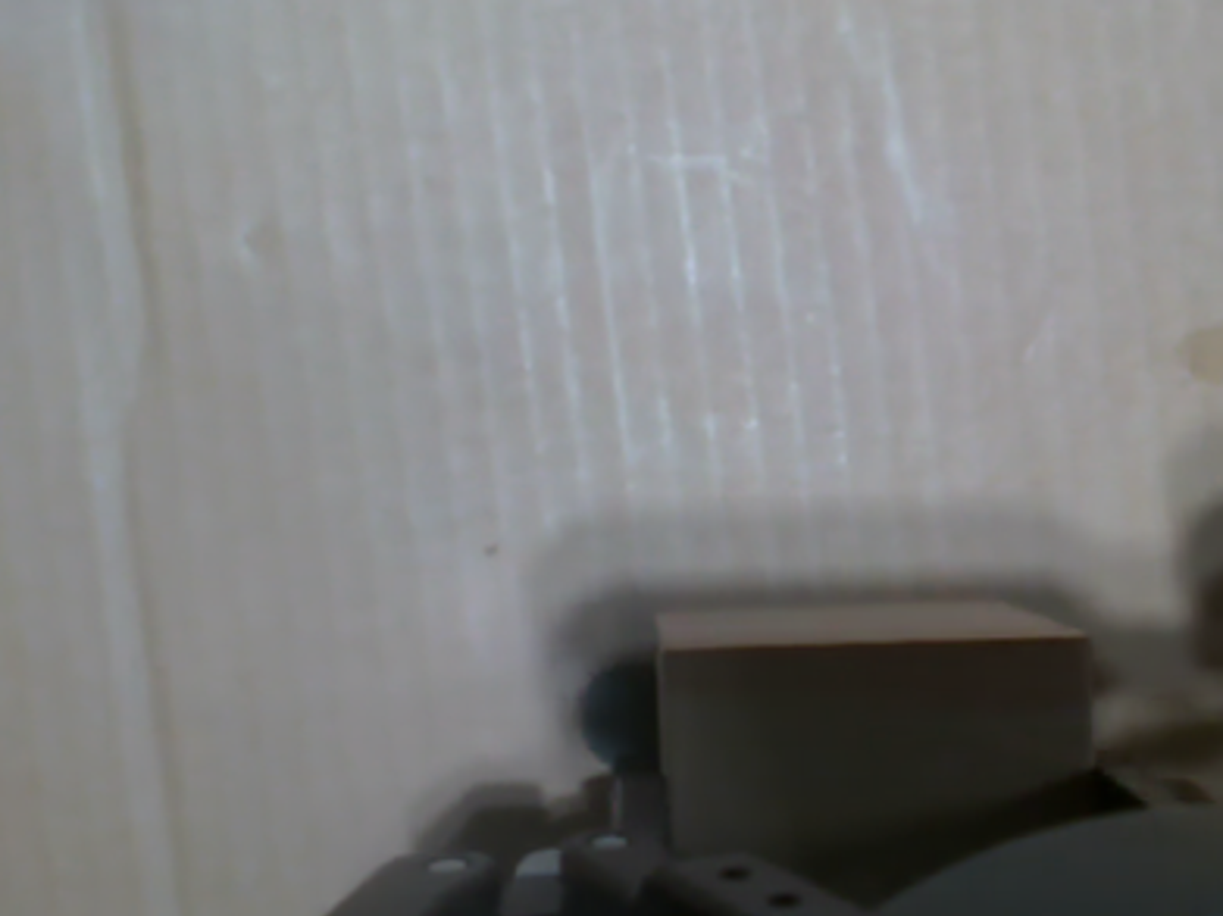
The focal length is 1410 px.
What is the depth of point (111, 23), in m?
0.253
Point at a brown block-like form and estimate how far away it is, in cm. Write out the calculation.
Pixel: (871, 726)
Edges: (661, 746), (1089, 729)
Span in the image = √((1089 - 661)² + (746 - 729)²) = 428 px
True span ≈ 5.3 cm
Distance = focal length · true span / span in the image = 1410 · 5.3 / 428 = 17.5 cm
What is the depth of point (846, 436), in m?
0.258
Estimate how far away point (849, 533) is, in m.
0.259
